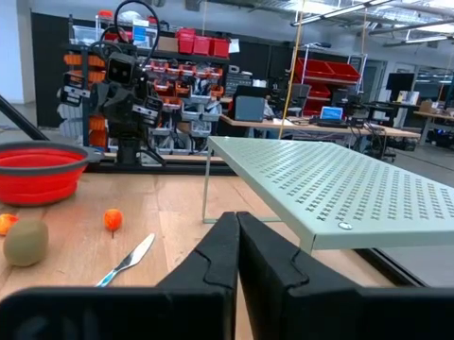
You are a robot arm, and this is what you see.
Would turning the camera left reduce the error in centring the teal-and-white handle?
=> yes
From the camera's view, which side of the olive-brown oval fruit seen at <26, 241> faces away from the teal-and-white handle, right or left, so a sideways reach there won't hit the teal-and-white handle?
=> left
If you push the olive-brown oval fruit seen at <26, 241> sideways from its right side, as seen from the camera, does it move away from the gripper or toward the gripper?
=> away from the gripper
